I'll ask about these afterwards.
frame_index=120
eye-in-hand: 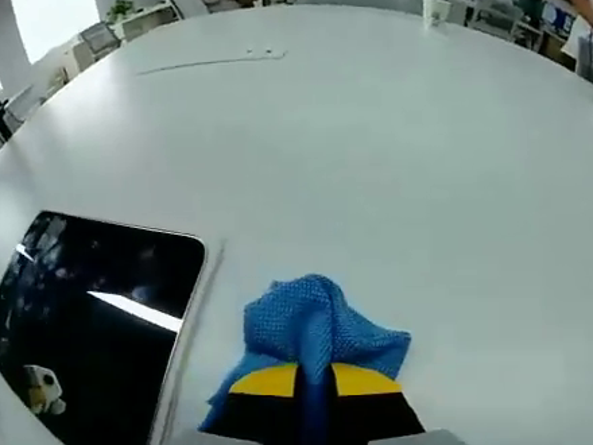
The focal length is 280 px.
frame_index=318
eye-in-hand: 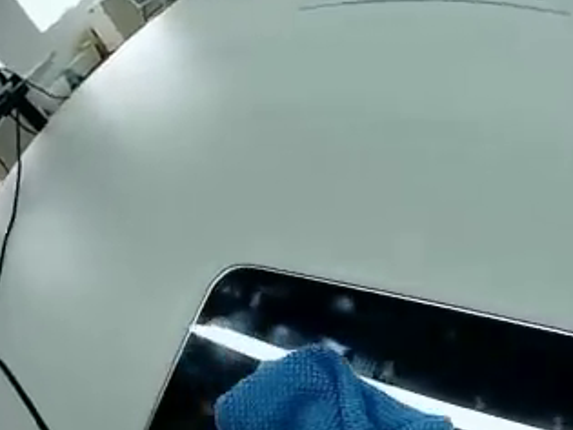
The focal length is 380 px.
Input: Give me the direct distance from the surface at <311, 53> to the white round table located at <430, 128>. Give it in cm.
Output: The distance is about 15.7 cm.
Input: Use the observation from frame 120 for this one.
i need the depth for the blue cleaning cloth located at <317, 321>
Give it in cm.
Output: It's about 11.1 cm away.
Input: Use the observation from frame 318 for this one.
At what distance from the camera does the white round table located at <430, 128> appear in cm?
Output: 21.0 cm from the camera.
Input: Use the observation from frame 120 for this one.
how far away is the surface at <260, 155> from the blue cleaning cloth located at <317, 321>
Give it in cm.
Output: Around 14.8 cm, point to point.
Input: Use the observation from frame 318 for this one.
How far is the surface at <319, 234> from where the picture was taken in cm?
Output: About 18.9 cm from the camera.
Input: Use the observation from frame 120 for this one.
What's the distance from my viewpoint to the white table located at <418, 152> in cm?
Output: It's about 21.3 cm away.
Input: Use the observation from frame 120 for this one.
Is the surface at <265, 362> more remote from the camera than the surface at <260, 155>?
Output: no
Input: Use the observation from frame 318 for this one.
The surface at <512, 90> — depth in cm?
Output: 21.0 cm or so.
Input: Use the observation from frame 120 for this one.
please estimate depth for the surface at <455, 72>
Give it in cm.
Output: Depth: 34.1 cm.
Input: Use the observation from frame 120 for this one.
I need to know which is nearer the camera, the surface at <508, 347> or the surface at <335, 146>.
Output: The surface at <508, 347> is closer.
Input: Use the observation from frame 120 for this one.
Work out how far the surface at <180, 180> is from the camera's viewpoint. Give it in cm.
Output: Roughly 21.0 cm from the viewpoint.
